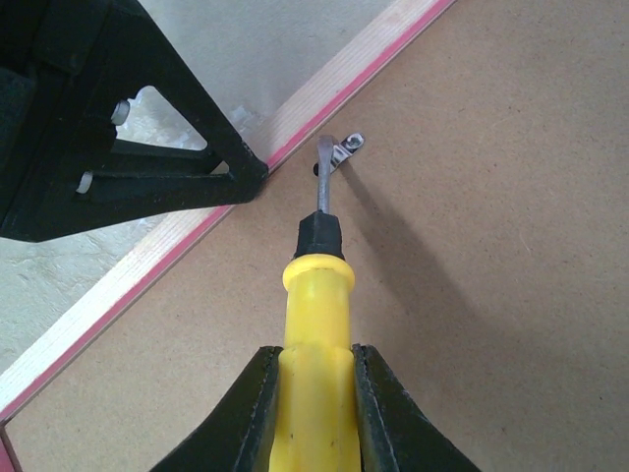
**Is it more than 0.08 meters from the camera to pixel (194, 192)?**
yes

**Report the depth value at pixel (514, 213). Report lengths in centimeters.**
14 centimeters

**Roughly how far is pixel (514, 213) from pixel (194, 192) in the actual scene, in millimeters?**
111 millimeters

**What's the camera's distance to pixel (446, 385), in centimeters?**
13 centimeters

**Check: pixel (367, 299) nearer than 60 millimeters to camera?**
no

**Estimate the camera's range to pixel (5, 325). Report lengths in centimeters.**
19 centimeters

